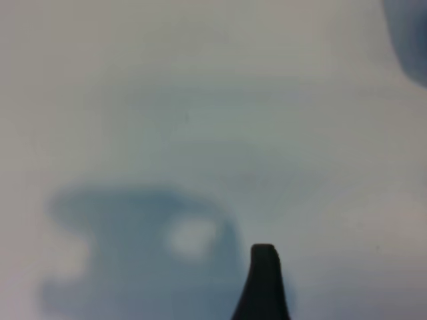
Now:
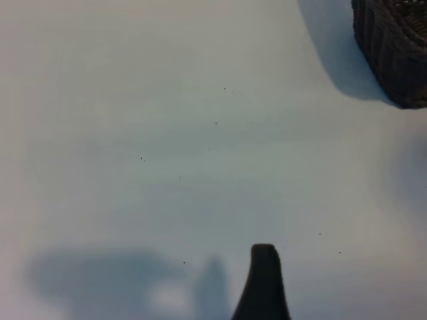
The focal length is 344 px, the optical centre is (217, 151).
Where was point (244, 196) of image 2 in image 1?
[278, 183]
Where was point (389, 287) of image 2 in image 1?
[415, 304]
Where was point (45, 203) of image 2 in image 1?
[78, 156]
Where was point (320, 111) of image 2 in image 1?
[376, 103]
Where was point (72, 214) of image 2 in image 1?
[102, 172]
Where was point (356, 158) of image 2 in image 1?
[406, 162]
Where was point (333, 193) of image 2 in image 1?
[374, 196]
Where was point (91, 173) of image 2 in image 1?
[125, 133]
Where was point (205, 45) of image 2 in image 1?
[262, 11]
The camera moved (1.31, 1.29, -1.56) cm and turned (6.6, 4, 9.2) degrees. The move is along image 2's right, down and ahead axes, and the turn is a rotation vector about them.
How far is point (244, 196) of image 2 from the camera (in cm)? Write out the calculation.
Same point in image 1: (278, 183)
Lens distortion: small
Without the rotation = (278, 183) rotated by (-6.6, -4, -9.2) degrees = (262, 214)
Parallax in x = 262 - 244 = 18 px
Pixels from centre = 262 - 217 = 45 px
Depth = (focal length × move right - pixels from centre × move ahead) / parallax = (344 × 1.31 - 45 × (-1.56)) / 18 = (450.64 - (-70.2)) / 18 = 520.84 / 18 = 28.9 cm
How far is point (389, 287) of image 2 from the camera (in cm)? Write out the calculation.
Same point in image 1: (415, 304)
Lens distortion: small
Without the rotation = (415, 304) rotated by (-6.6, -4, -9.2) degrees = (419, 313)
Parallax in x = 419 - 389 = 30 px
Pixels from centre = 419 - 217 = 202 px
Depth = (focal length × move right - pixels from centre × move ahead) / parallax = (344 × 1.31 - 202 × (-1.56)) / 30 = (450.64 - (-315.12)) / 30 = 765.76 / 30 = 25.5 cm
